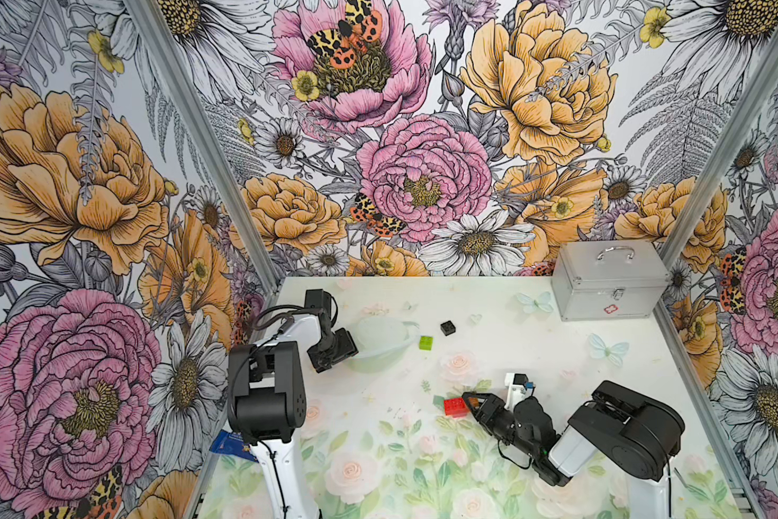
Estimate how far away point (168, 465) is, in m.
0.810
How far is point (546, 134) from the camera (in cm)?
93.4
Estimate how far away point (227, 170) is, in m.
0.978
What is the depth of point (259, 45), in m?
0.792
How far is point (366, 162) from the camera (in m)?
0.980
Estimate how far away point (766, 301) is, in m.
0.844
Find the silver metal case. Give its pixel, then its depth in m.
(608, 280), 1.063 m
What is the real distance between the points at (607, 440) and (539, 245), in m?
0.739
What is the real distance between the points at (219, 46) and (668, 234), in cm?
117.9
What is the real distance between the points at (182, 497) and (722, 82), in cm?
144.9
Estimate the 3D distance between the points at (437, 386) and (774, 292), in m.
0.755
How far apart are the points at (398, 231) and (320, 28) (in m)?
0.490
